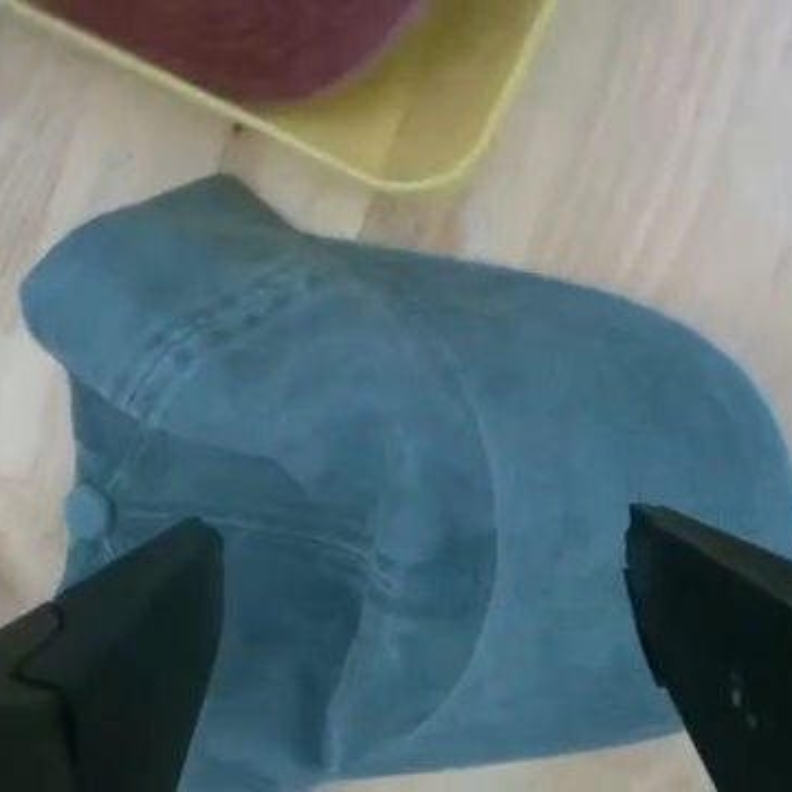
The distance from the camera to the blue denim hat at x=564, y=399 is 188 millimeters.
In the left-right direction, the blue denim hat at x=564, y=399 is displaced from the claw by 45 millimeters right.
